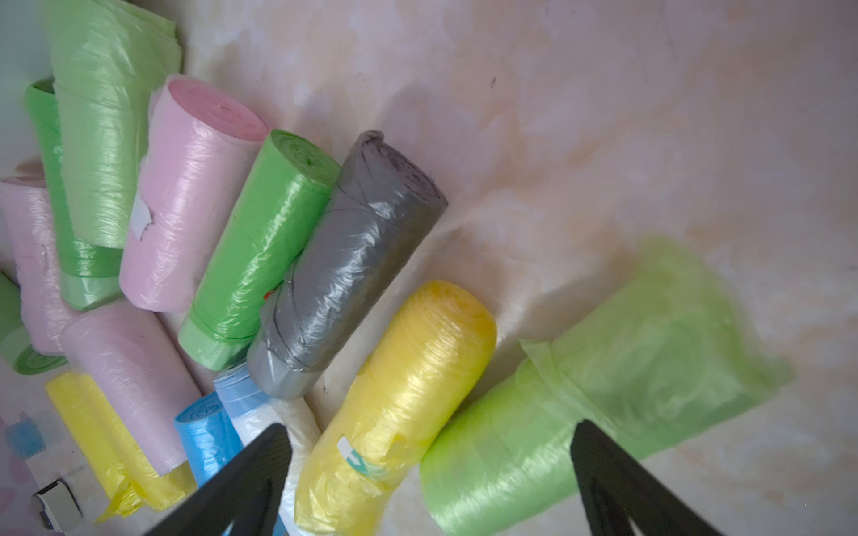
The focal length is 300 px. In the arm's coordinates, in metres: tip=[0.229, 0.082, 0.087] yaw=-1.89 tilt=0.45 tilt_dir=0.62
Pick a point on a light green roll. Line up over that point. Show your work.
Light green roll: pixel (604, 398)
Spot straight below the gripper: (457, 378)
Error right in the image: about 0.053 m
Error up in the image: about 0.007 m (measured in the arm's xy plane; from this camera angle, the point appears below the landing spot)
Image right, in the arm's axes = (cos(yaw), sin(yaw)) = (cos(-1.89), sin(-1.89)) = (-0.314, -0.949)
Image up, in the arm's axes = (-sin(yaw), cos(yaw)) = (0.949, -0.314)
Move = error right * image right + error up * image up = 0.053 * (-0.314, -0.949) + 0.007 * (0.949, -0.314) = (-0.010, -0.052) m
Target = tip + move = (0.229, 0.082) + (-0.010, -0.052) = (0.219, 0.030) m
Length of the move = sqrt((-0.010)^2 + (-0.052)^2) = 0.053 m
Lined up before moving (within 0.02 m)? 0.053 >= 0.02, so no
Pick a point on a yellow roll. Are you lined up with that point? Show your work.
Yellow roll: pixel (398, 398)
Spot straight below the gripper: (457, 378)
Error right in the image: about -0.026 m
Error up in the image: about -0.012 m
Image right, in the arm's axes = (cos(yaw), sin(yaw)) = (cos(-1.89), sin(-1.89)) = (-0.314, -0.949)
Image up, in the arm's axes = (-sin(yaw), cos(yaw)) = (0.949, -0.314)
Move = error right * image right + error up * image up = -0.026 * (-0.314, -0.949) + (-0.012) * (0.949, -0.314) = (-0.003, 0.028) m
Target = tip + move = (0.229, 0.082) + (-0.003, 0.028) = (0.226, 0.110) m
Length of the move = sqrt((-0.003)^2 + 0.028^2) = 0.028 m
Lined up (within 0.02 m)? 0.028 >= 0.02, so no
